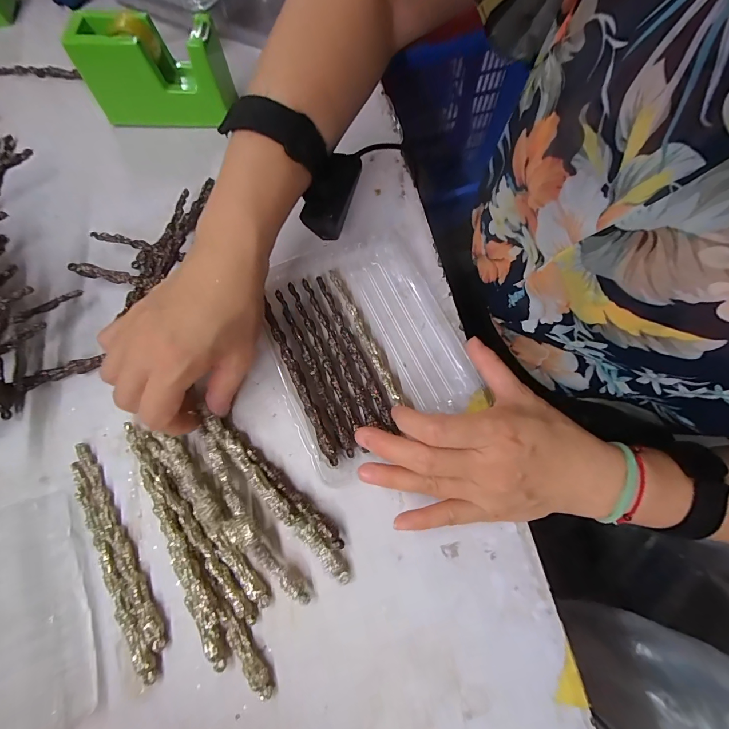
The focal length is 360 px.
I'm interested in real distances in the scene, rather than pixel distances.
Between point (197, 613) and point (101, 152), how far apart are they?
1.484 ft

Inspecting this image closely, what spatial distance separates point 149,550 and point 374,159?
15.81 inches

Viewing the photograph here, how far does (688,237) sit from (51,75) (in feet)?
2.03

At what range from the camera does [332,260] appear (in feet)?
1.08

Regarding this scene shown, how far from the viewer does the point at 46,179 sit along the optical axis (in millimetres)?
357

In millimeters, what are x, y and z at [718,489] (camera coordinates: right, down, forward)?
(234, 83, 238)

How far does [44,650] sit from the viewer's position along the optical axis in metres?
0.23

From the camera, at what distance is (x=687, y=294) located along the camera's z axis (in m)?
0.18

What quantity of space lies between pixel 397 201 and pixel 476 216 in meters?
0.08

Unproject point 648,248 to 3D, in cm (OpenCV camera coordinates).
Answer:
(14.9, -6.1, 18.9)

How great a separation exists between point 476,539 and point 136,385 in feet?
0.84

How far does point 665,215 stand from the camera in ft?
0.59

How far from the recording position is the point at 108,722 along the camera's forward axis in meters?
0.22

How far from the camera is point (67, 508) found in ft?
0.87

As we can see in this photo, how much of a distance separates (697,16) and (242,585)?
0.38m

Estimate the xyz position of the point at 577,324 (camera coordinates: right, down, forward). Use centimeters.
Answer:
(13.9, -2.6, 23.6)

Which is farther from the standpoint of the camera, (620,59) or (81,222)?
(81,222)

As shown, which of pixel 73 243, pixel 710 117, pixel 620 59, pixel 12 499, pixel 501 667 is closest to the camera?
pixel 710 117

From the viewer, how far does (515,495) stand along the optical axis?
23.9cm

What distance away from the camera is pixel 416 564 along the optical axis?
255mm

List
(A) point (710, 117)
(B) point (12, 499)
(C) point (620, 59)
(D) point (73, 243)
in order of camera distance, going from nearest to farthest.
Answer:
1. (A) point (710, 117)
2. (C) point (620, 59)
3. (B) point (12, 499)
4. (D) point (73, 243)

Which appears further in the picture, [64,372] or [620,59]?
[64,372]

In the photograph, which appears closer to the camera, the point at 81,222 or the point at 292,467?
the point at 292,467
